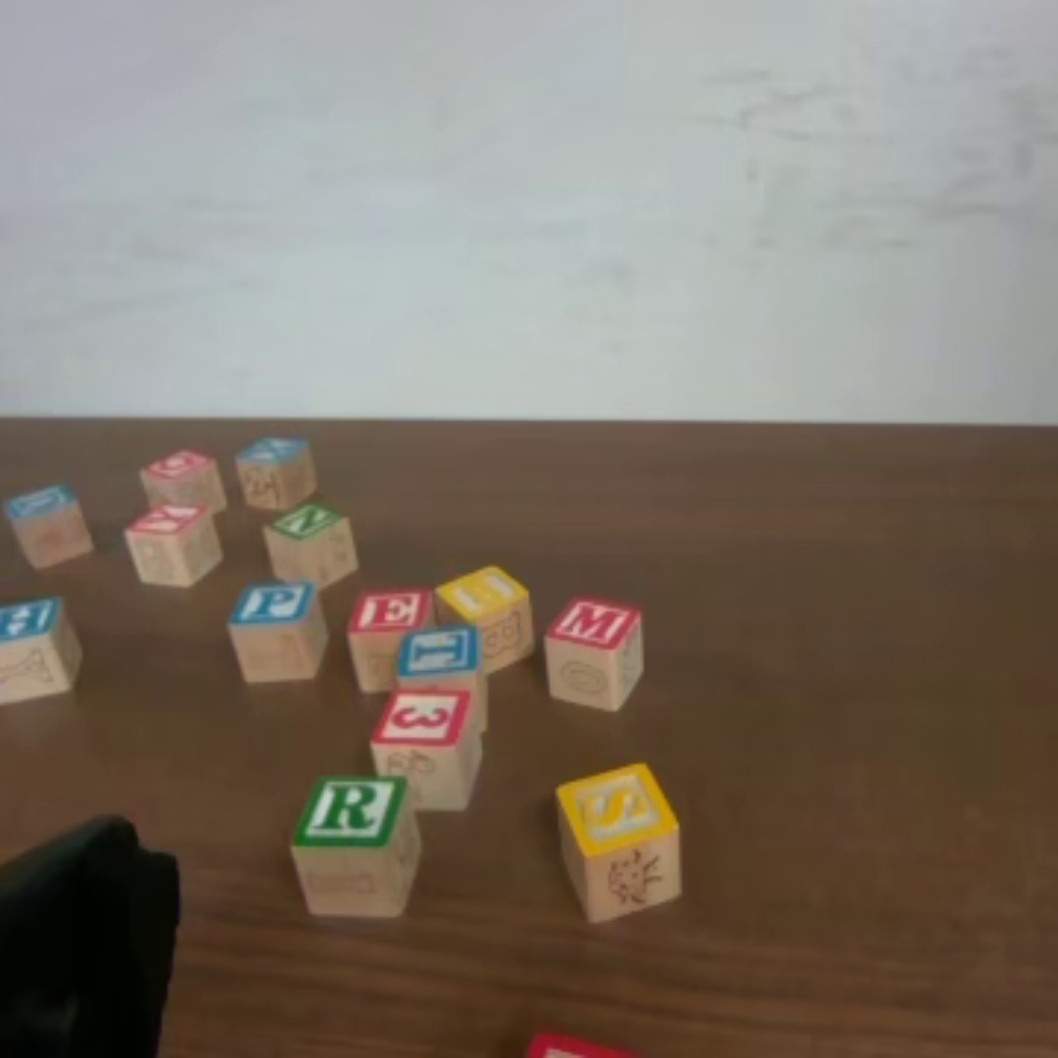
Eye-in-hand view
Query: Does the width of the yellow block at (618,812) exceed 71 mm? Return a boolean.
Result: false
